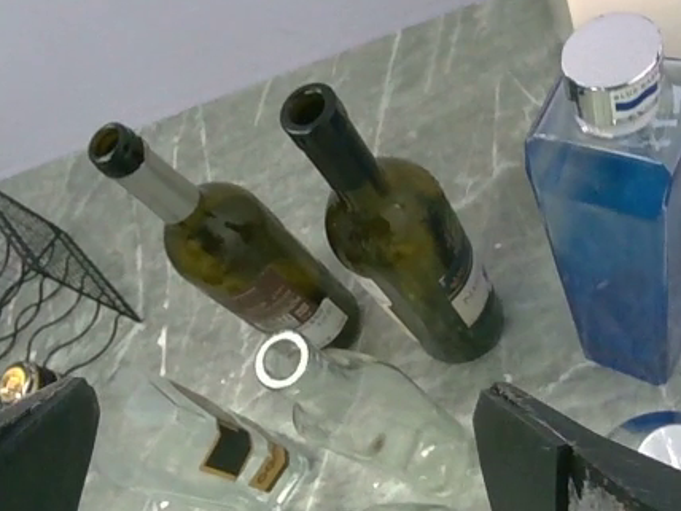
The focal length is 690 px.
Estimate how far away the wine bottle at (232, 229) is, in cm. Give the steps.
Real size: about 7.1 cm
Endpoints: (184, 278), (259, 203)
Apparent size = sqrt((259 - 184)^2 + (278 - 203)^2) = 106 px
Distance from the camera = focal length * real size / apparent size = 690 * 7.1 / 106 = 46.2 cm
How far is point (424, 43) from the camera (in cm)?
68.8
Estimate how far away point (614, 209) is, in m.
0.285
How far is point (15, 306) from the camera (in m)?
0.810
